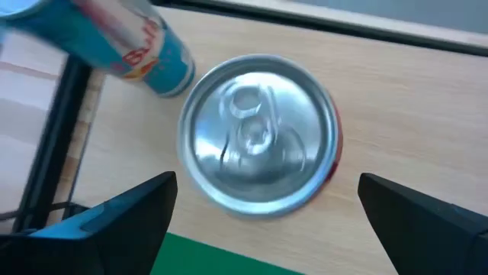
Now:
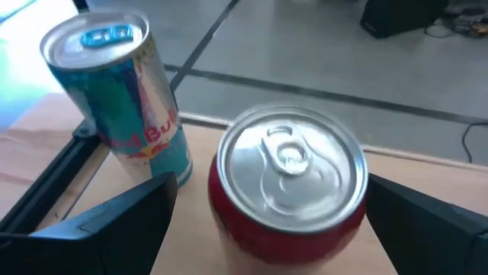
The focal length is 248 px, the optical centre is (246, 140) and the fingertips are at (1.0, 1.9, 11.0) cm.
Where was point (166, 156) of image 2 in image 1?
[159, 71]
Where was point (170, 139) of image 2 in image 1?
[157, 55]
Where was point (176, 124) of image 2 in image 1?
[161, 28]
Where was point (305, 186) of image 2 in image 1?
[268, 160]
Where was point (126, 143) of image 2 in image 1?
[110, 69]
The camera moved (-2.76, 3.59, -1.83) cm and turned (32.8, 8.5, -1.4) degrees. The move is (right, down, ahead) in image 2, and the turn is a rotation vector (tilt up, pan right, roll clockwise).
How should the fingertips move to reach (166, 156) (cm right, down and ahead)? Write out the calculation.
Same point in image 1: (159, 71)
Lens distortion: small
With the camera's turn undone = (159, 71) rotated by (-32.8, -8.5, 1.4) degrees = (114, 215)
Disparity in y = 215 - 156 = 59 px
Pixels from centre = 215 - 140 = 75 px
Depth = (focal length · move down - pixels from centre · move ahead) / disparity = (248 · 3.59 - 75 · (-1.83)) / 59 = (890.32 - (-137.25)) / 59 = 1027.57 / 59 = 17.4 cm
Right of the camera = (x - centre x) · depth / focal length = (166 - 246) · 17.4 / 248 = -5.6 cm
Down from the camera = (y - centre y) · depth / focal length = (156 - 140) · 17.4 / 248 = 1.1 cm
From the fingertips = (right, down, depth) - fingertips = (-5.6, 1.1, 17.4) - (1.0, 1.9, 11.0) = (-6.6, -0.8, 6.4) cm
Would the fingertips close on that exact spot? no
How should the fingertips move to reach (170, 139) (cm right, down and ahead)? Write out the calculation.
Same point in image 1: (157, 55)
Lens distortion: small
With the camera's turn undone = (157, 55) rotated by (-32.8, -8.5, 1.4) degrees = (116, 198)
Disparity in y = 198 - 139 = 59 px
Pixels from centre = 198 - 140 = 58 px
Depth = (focal length · move down - pixels from centre · move ahead) / disparity = (248 · 3.59 - 58 · (-1.83)) / 59 = (890.32 - (-106.14)) / 59 = 996.46 / 59 = 16.9 cm
Right of the camera = (x - centre x) · depth / focal length = (170 - 246) · 16.9 / 248 = -5.2 cm
Down from the camera = (y - centre y) · depth / focal length = (139 - 140) · 16.9 / 248 = -0.1 cm
From the fingertips = (right, down, depth) - fingertips = (-5.2, -0.1, 16.9) - (1.0, 1.9, 11.0) = (-6.2, -2.0, 5.9) cm
Would the fingertips close on that exact spot? no
